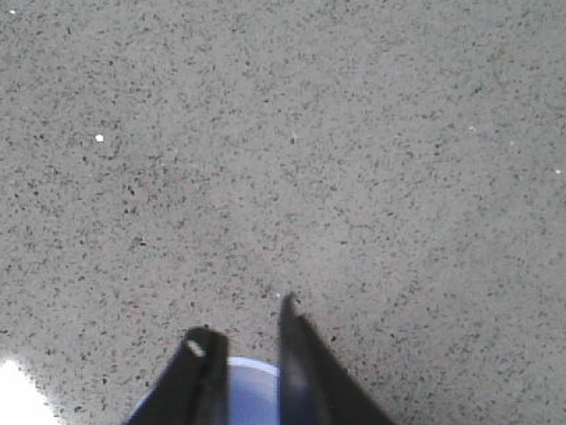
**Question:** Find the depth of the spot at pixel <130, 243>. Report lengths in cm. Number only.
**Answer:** 35.6

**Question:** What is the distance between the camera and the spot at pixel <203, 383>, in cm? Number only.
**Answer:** 9.1

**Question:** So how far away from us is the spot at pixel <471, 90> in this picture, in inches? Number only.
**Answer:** 15.9

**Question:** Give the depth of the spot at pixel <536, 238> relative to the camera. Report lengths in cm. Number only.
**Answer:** 36.5

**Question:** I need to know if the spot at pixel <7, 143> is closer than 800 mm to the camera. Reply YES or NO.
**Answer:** YES

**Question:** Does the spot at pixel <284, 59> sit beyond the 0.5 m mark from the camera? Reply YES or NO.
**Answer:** NO

